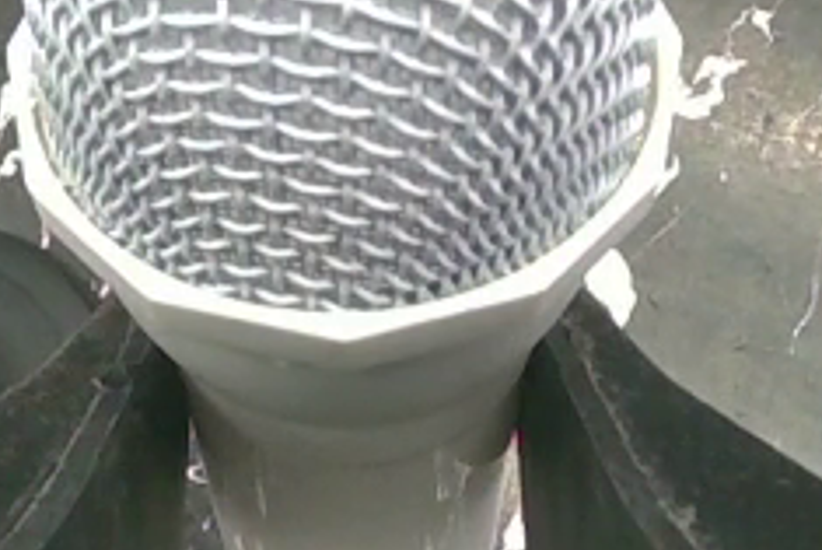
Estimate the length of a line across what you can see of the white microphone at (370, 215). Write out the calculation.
Real size ≈ 4.1 cm
Edge pixels: (43, 215), (641, 215)
Apparent size = 641 - 43 = 598 px
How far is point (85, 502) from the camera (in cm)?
8.5
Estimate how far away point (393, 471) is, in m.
0.117
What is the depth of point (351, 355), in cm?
9.0
